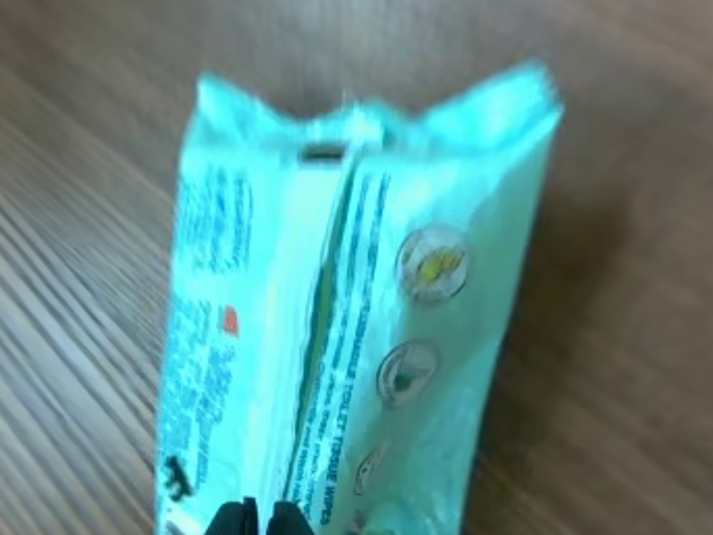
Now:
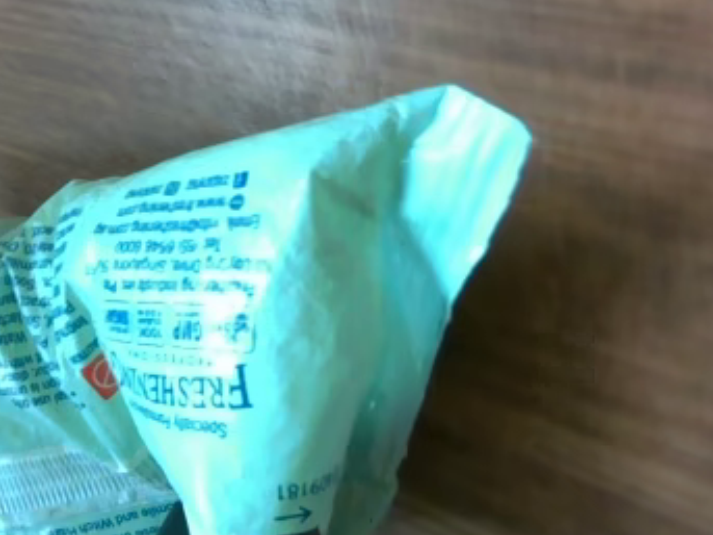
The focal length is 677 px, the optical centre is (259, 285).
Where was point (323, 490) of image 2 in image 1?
moved
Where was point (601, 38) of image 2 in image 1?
out of view
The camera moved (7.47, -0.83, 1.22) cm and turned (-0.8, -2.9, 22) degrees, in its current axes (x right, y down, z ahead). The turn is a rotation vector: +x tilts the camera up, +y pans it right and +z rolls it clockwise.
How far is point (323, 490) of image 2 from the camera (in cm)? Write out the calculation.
Same point in image 1: it moved, so can't triangulate
Depth by eye ≈ 6.8 cm
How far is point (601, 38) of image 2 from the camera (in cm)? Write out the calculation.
Same point in image 1: out of view, so can't triangulate
Depth by eye ≈ 8.0 cm
